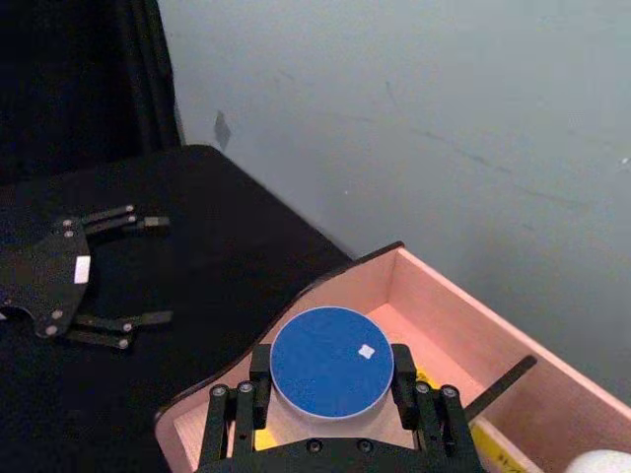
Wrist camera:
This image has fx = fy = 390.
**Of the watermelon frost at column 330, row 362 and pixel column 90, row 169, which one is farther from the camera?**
pixel column 90, row 169

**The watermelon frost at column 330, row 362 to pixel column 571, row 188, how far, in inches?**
8.3in

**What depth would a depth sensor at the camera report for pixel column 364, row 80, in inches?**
14.6in

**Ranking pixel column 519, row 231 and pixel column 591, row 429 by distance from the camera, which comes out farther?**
pixel column 519, row 231

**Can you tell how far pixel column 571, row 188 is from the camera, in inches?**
10.0in

